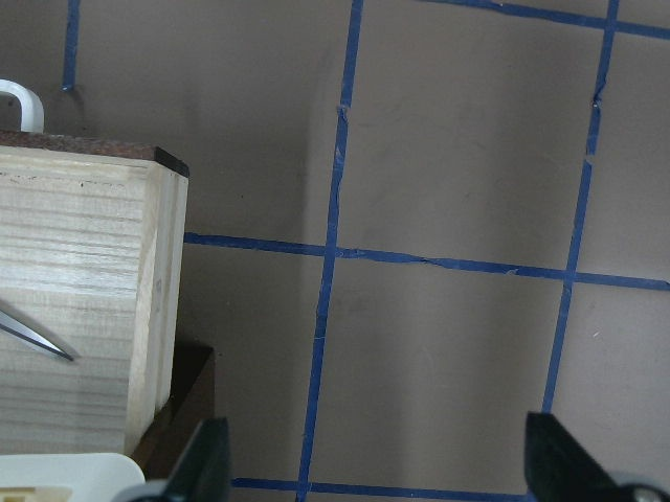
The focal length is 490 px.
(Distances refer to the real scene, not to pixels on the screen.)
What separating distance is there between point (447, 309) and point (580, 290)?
13.5cm

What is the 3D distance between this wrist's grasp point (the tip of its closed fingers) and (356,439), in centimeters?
35.2

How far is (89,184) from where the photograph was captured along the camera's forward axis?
0.330 m

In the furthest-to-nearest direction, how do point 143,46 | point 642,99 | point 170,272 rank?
1. point 642,99
2. point 143,46
3. point 170,272

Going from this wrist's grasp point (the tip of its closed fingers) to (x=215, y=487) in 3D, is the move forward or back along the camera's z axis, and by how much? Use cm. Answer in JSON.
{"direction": "back", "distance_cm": 3.2}

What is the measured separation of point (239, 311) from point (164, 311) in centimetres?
15.0

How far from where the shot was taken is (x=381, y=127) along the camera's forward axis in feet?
1.473

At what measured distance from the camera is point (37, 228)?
12.98 inches

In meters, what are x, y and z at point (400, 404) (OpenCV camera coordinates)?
(0.063, 0.153, 0.485)

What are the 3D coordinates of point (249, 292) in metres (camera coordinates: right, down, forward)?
(-0.083, 0.039, 0.460)

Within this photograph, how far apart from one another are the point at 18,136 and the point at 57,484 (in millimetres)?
180

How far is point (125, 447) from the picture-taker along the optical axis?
28.8cm

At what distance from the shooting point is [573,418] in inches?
19.68

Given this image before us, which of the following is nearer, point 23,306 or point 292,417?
point 23,306

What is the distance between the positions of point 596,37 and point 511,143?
0.412 feet

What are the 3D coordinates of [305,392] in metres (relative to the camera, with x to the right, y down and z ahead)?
(-0.031, 0.139, 0.477)

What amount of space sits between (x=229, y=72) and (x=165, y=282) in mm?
218

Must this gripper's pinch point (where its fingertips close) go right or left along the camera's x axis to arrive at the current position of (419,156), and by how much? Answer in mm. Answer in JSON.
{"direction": "right", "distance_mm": 65}

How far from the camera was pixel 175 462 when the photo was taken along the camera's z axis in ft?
1.066

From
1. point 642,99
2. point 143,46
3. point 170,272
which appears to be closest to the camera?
point 170,272

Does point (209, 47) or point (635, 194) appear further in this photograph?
point (635, 194)

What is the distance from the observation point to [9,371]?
1.087ft

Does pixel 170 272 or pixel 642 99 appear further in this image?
pixel 642 99

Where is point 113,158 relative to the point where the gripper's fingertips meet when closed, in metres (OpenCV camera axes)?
(-0.135, -0.109, 0.107)

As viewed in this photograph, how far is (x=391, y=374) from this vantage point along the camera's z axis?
48.0 cm

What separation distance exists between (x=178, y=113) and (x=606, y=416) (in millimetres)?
518

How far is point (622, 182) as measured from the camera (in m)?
0.471
